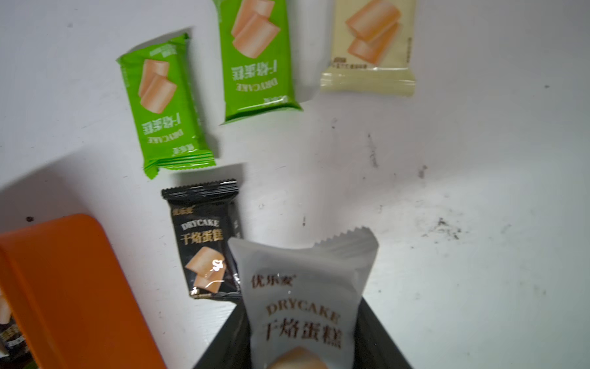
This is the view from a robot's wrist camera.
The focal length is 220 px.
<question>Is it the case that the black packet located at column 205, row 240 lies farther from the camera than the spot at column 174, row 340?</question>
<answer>no</answer>
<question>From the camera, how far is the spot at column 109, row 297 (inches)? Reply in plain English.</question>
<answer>From the viewpoint of this photo, the spot at column 109, row 297 is 6.7 in away.</answer>
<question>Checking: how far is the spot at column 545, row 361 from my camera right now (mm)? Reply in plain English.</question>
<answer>The spot at column 545, row 361 sits 145 mm from the camera.</answer>
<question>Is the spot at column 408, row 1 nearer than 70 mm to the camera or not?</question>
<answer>no</answer>
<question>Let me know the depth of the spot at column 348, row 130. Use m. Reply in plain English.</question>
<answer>The depth of the spot at column 348, row 130 is 0.141 m.</answer>
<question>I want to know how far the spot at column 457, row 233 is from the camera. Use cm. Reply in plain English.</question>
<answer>From the lens, the spot at column 457, row 233 is about 14.1 cm away.</answer>
